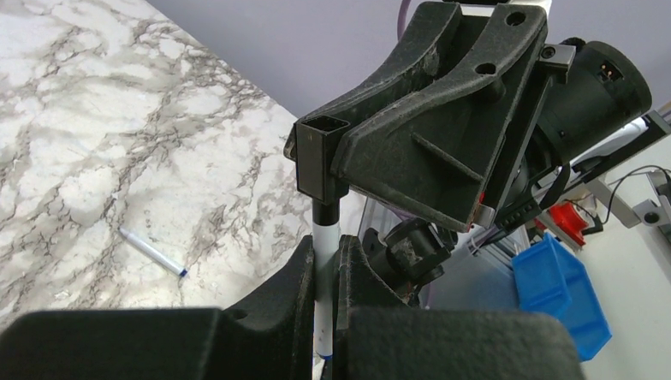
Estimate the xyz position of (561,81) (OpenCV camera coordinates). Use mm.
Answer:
(103, -49, 165)

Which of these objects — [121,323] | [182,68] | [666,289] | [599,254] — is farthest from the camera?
[599,254]

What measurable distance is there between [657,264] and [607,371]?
67.8 cm

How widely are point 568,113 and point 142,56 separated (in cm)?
59.2

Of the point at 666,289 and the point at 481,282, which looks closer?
the point at 481,282

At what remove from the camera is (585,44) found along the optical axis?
21.8 cm

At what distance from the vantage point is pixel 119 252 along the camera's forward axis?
0.386 m

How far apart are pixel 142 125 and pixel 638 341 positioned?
8.043 feet

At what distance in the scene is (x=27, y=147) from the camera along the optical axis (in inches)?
15.60

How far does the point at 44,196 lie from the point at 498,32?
0.430 metres

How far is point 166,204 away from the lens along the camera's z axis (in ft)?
1.488

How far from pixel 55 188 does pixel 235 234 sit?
197 mm

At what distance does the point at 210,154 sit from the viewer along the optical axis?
54.6cm

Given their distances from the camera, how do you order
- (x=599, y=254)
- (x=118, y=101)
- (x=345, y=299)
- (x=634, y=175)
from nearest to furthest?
(x=345, y=299) → (x=118, y=101) → (x=634, y=175) → (x=599, y=254)

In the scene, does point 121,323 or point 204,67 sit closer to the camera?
point 121,323

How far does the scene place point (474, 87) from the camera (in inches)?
5.20

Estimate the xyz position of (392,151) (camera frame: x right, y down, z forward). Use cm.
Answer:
(1.8, -1.2, 11.6)

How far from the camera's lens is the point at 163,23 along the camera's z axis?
0.662m

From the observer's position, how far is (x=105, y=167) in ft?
1.427

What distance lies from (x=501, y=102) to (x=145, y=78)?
0.550 m

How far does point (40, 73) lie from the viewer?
0.459 m

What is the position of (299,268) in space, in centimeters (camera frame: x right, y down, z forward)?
(-1.0, 2.2, 10.4)

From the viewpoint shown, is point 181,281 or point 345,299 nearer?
point 345,299
